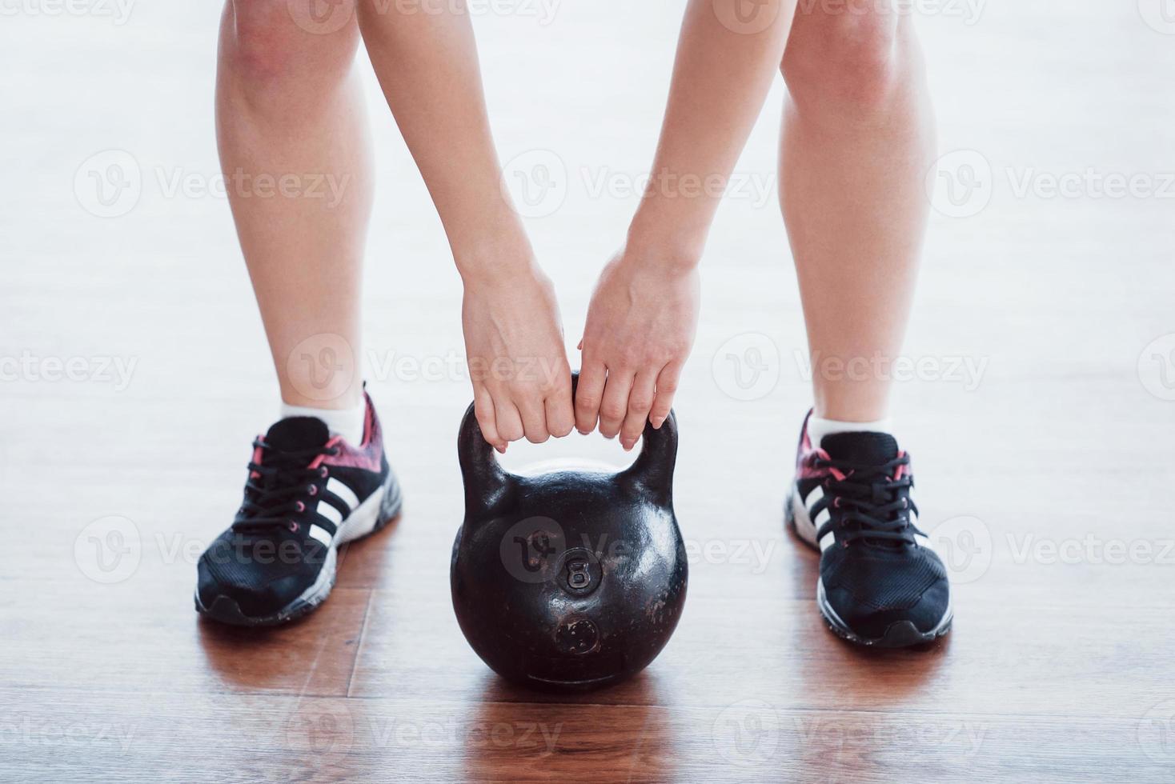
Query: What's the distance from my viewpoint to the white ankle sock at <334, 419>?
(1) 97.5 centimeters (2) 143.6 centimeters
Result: 2
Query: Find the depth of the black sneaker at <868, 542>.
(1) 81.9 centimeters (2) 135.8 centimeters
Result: 2
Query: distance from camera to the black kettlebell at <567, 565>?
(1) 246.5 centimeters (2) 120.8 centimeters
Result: 2
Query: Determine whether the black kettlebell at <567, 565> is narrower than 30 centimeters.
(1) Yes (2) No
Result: 1
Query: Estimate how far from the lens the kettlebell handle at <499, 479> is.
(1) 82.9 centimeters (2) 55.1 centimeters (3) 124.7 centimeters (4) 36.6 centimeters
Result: 3
